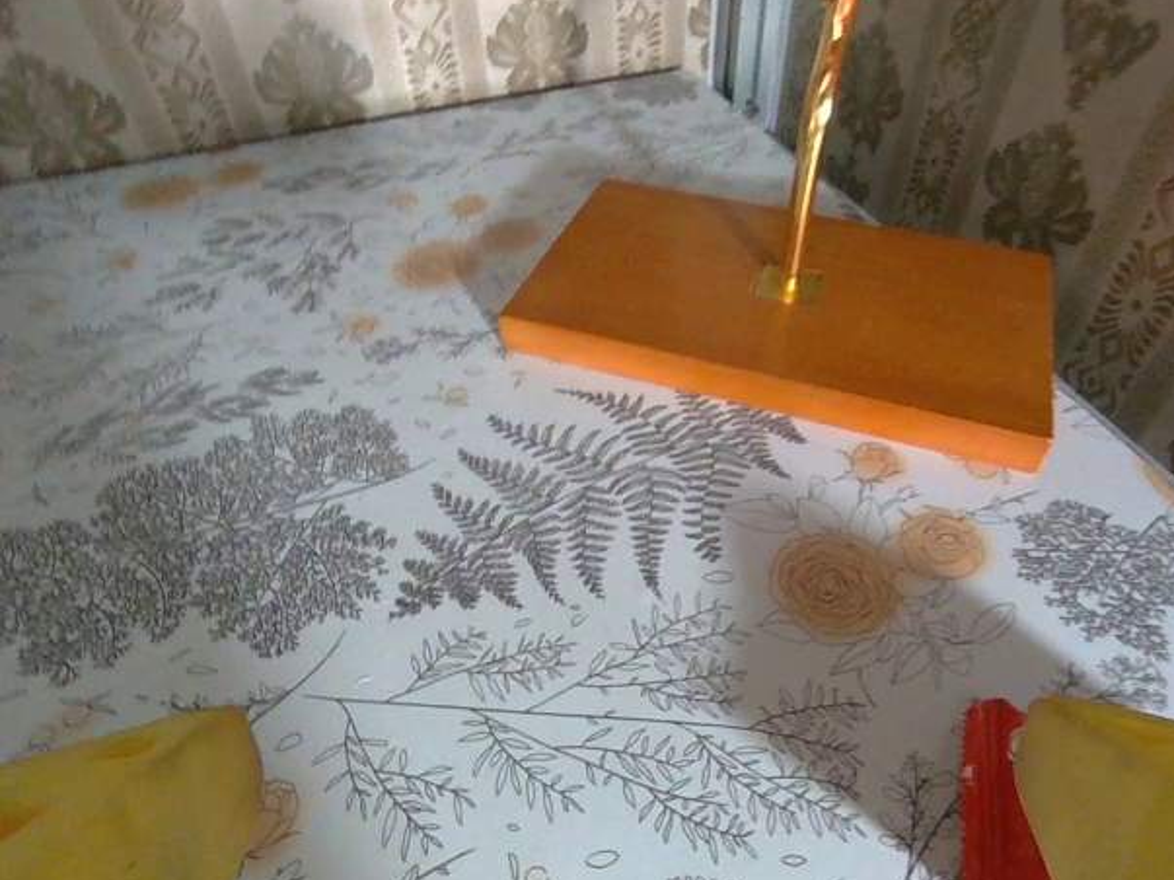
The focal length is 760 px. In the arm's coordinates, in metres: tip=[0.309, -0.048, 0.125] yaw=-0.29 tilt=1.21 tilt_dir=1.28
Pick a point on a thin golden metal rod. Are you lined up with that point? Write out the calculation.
Thin golden metal rod: at (816, 110)
Spot straight below the gripper: below the image
Offset right in the image ≈ 0.069 m
Offset up in the image ≈ 0.237 m
Image right, in the arm's axes = (cos(yaw), sin(yaw)) = (cos(-0.29), sin(-0.29)) = (0.958, -0.286)
Image up, in the arm's axes = (-sin(yaw), cos(yaw)) = (0.286, 0.958)
Move = offset right × image right + offset up × image up = 0.069 × (0.958, -0.286) + 0.237 × (0.286, 0.958) = (0.134, 0.207) m
Goal = tip + move = (0.309, -0.048) + (0.134, 0.207) = (0.443, 0.159) m
Distance to move = √(0.134² + 0.207²) = 0.247 m
Lined up (within 0.02 m)? 0.247 ≥ 0.02, so no
